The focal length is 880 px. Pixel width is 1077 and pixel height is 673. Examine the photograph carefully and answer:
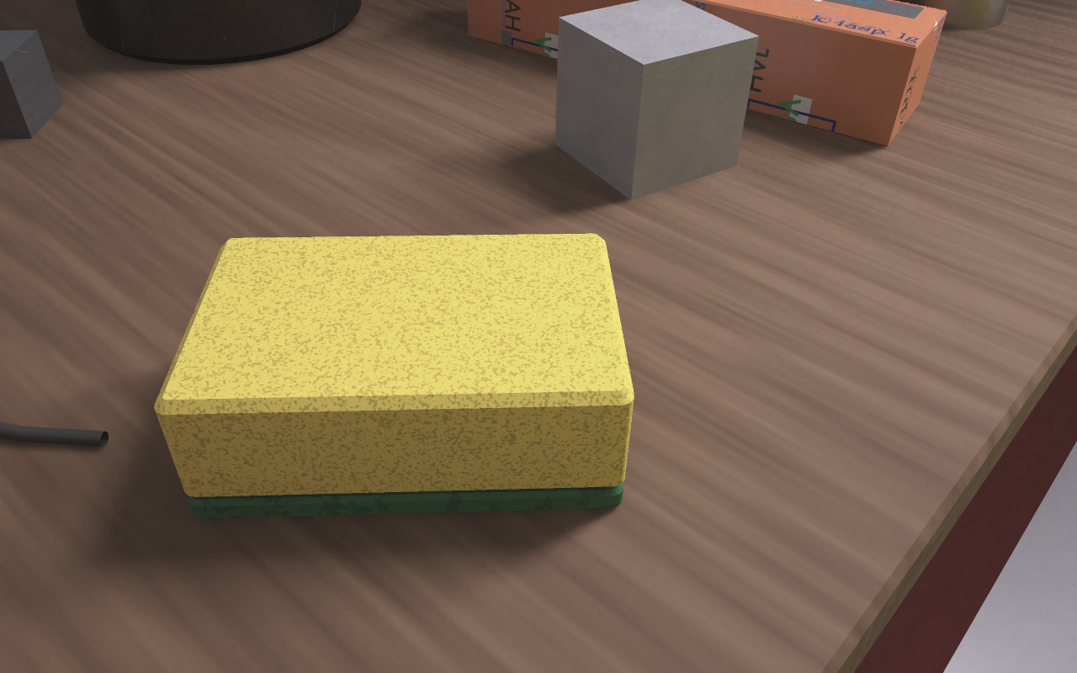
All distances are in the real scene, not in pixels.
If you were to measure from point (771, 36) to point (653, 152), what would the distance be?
3.22 inches

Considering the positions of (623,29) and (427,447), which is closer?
(427,447)

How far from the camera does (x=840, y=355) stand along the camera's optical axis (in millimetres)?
231

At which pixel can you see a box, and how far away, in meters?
(797, 55), 0.323 meters

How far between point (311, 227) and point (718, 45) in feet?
0.458

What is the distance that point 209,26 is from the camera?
360 mm

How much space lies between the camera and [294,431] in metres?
0.170

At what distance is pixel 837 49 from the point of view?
314 mm

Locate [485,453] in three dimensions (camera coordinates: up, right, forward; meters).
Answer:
(-0.023, -0.011, 0.176)

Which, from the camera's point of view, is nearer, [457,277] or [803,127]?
[457,277]

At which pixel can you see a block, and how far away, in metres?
(652, 92), 0.270 metres

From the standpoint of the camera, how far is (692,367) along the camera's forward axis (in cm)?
22.7

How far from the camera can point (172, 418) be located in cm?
16.6

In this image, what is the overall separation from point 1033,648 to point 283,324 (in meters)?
1.170

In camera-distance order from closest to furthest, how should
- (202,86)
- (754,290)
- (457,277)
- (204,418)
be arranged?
(204,418), (457,277), (754,290), (202,86)

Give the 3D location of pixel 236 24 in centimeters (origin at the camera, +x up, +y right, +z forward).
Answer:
(12.9, -12.5, 36.3)

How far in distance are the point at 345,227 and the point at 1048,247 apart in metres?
0.220

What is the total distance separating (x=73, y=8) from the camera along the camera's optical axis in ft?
1.391

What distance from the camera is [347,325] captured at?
18.4cm
